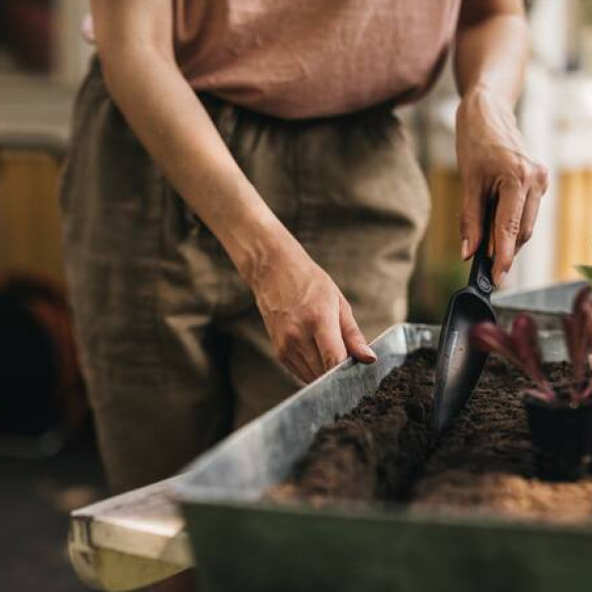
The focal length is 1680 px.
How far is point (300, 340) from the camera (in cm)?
151.0
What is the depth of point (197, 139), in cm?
162.1
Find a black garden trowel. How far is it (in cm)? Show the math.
Position in the image: (458, 330)
Endpoints: (441, 430), (496, 199)
Size in the image = sqrt((496 - 441)**2 + (430 - 199)**2) = 237 px
Actual size ~ 20.7 cm
Depth = focal length * actual size / size in the image = 1680 * 20.7 / 237 = 146.7 cm
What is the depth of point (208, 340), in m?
1.90
